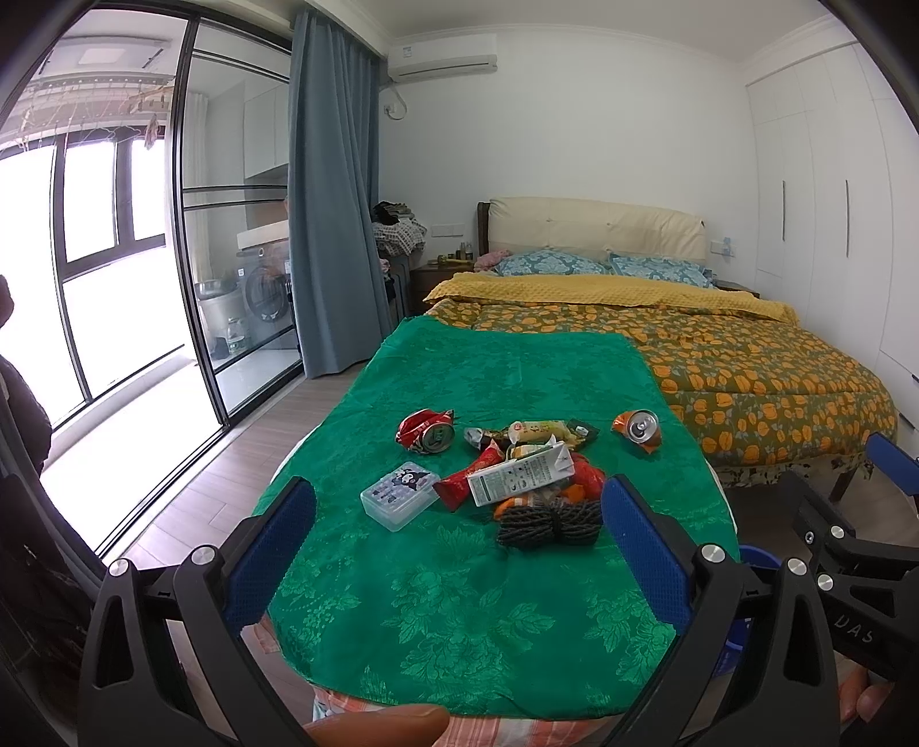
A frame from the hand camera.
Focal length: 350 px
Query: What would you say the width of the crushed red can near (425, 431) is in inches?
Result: 3.3
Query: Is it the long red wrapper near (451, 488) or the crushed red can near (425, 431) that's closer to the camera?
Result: long red wrapper
